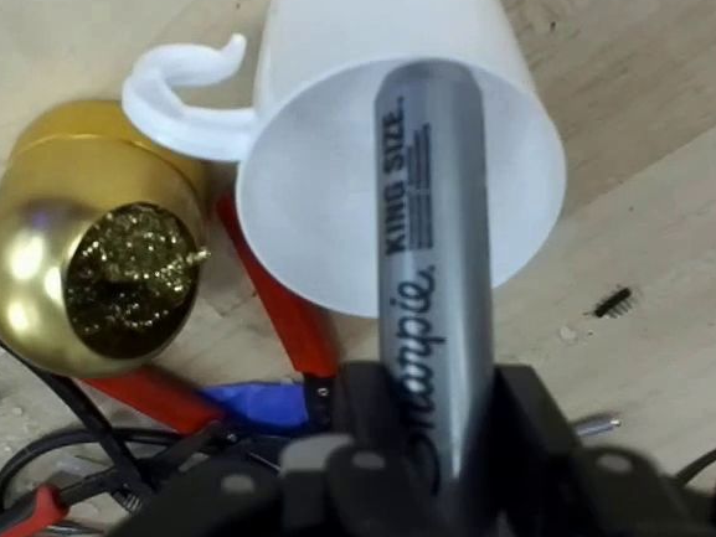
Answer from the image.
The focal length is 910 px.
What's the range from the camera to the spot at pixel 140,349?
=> 265 millimeters.
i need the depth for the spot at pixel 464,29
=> 195 millimeters.
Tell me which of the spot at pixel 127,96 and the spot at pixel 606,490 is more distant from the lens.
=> The spot at pixel 127,96.
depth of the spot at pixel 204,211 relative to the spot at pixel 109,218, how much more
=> 41 millimeters.
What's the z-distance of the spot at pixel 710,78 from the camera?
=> 286 millimeters.
